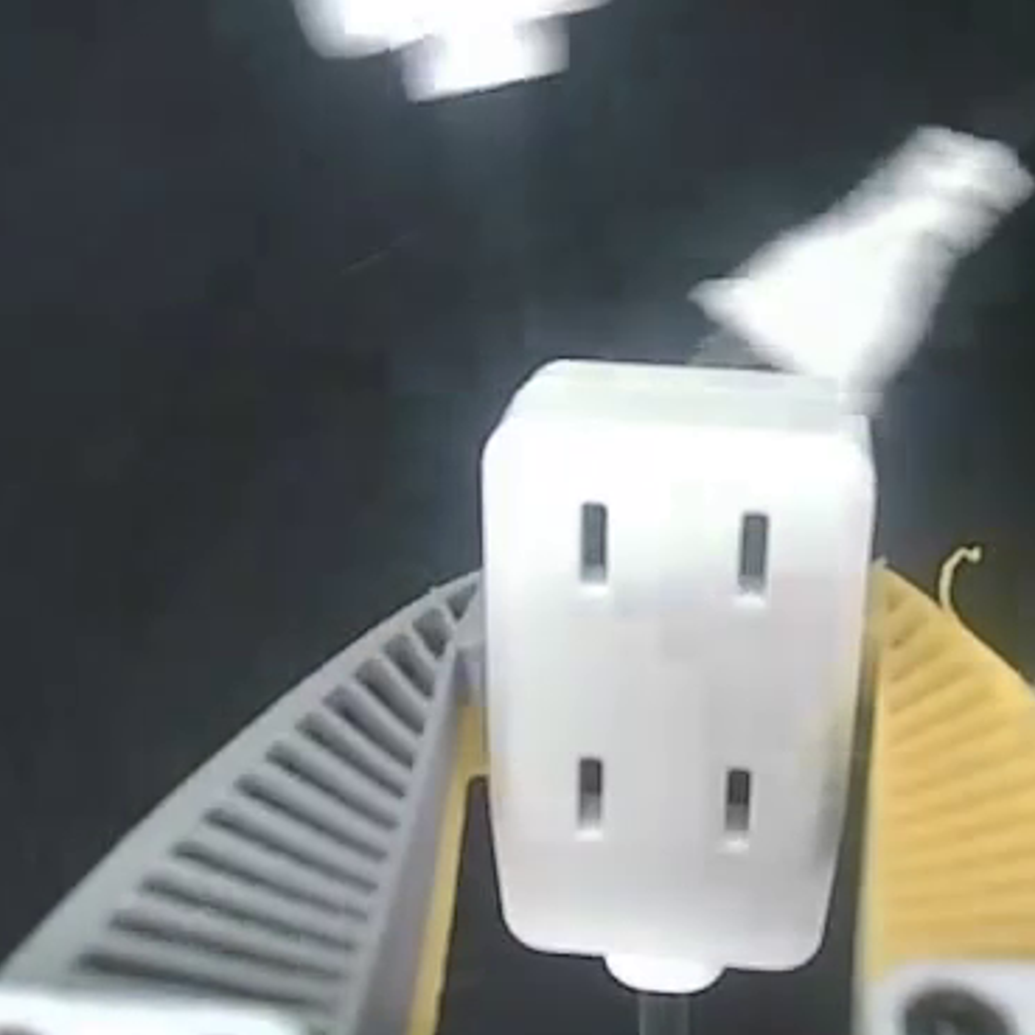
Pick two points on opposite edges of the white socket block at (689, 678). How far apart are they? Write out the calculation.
Actual span ≈ 3.3 cm
Edges: (489, 668), (856, 688)
Apparent span = √((856 − 489)² + (688 − 668)²) = 368 px
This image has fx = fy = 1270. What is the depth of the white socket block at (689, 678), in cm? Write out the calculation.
Depth = focal length × actual span ÷ apparent span = 1270 × 3.3 ÷ 368 = 11.4 cm
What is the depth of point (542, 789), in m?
0.12
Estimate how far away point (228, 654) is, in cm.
19.6
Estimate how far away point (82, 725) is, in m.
0.20
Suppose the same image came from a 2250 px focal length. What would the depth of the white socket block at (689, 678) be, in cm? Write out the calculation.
Depth = focal length × actual span ÷ apparent span = 2250 × 3.3 ÷ 368 = 20.2 cm
